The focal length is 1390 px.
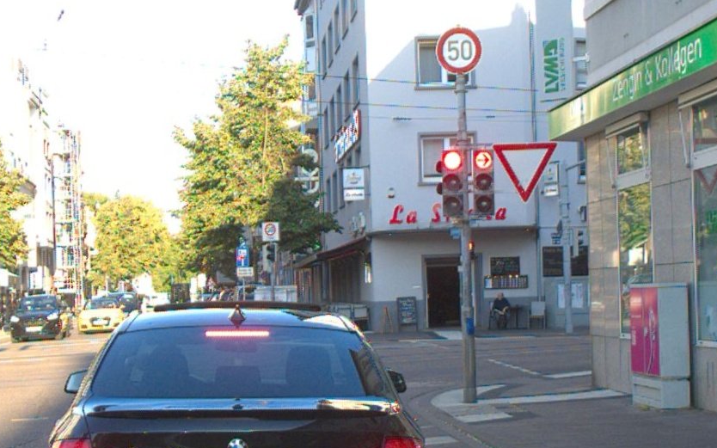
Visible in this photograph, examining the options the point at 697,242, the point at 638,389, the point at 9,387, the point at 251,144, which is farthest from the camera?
the point at 251,144

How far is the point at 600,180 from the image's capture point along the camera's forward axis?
744 inches

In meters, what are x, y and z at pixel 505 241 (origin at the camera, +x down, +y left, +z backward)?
(0.57, -4.95, -47.45)

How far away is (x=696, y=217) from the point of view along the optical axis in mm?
15282

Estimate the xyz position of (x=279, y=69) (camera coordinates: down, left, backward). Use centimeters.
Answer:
(-535, 289, -5080)

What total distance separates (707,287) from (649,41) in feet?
10.4

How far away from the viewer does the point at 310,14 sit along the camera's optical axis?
68403mm

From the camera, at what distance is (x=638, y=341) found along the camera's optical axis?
1622cm

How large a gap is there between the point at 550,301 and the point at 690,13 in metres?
32.5

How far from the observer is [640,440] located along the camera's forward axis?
12469 millimetres

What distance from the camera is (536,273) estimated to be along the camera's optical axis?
4760cm

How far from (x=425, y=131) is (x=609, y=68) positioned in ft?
95.2

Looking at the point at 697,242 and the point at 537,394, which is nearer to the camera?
the point at 697,242

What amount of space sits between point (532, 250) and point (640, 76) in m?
32.1

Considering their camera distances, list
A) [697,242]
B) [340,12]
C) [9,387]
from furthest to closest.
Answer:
[340,12] → [9,387] → [697,242]

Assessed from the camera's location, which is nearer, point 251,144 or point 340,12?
point 251,144

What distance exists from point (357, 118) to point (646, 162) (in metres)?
33.3

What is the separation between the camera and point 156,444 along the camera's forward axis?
547 centimetres

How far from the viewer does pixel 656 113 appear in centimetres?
1666

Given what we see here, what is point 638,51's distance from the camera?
56.7 feet

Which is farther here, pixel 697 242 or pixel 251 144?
pixel 251 144

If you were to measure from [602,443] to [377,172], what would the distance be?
114ft

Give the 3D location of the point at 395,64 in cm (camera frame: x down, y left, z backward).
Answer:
(-513, -121, -4738)
